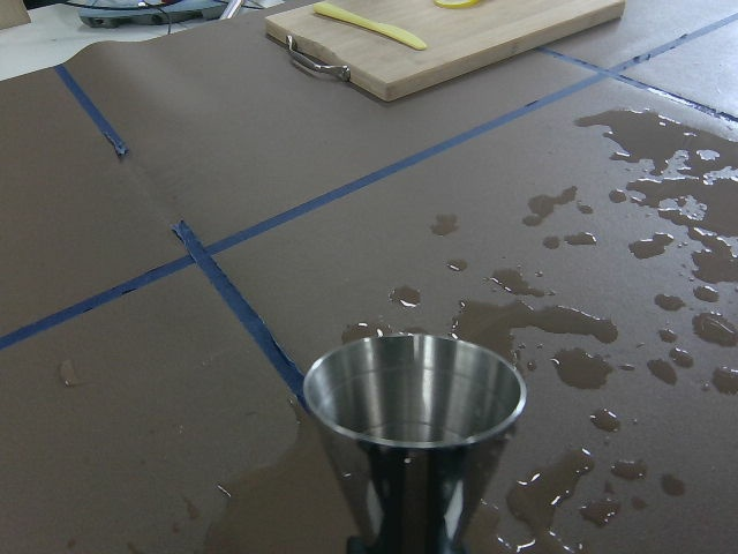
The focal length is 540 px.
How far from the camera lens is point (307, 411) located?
0.818 feet

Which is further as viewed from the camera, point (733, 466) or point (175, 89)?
point (175, 89)

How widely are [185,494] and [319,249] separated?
160 mm

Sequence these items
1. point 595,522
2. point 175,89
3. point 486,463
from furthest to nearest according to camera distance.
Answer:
point 175,89 → point 595,522 → point 486,463

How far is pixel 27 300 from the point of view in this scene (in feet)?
1.027

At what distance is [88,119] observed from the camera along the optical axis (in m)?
0.478

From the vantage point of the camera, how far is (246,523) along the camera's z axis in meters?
0.213

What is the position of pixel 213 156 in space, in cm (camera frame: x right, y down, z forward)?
(-12.2, -9.7, 42.1)

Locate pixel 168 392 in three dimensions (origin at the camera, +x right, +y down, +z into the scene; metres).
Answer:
(-0.097, 0.055, 0.260)

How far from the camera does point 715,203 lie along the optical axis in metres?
0.344

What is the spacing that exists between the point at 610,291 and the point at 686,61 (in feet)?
1.111

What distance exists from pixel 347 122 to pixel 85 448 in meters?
0.313

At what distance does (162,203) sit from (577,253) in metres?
0.278

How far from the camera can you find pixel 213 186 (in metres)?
0.390

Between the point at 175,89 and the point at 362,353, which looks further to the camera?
the point at 175,89

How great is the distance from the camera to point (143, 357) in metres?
0.277

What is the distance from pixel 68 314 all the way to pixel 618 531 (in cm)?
29.3

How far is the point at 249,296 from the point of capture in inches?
12.04

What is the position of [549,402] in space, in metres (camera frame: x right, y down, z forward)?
(0.082, 0.056, 0.246)

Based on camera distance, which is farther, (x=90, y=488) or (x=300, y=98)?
(x=300, y=98)

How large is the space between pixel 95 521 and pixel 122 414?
0.050m

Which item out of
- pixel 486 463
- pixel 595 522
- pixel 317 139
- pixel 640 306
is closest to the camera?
pixel 486 463

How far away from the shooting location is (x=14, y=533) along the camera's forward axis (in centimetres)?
21.4
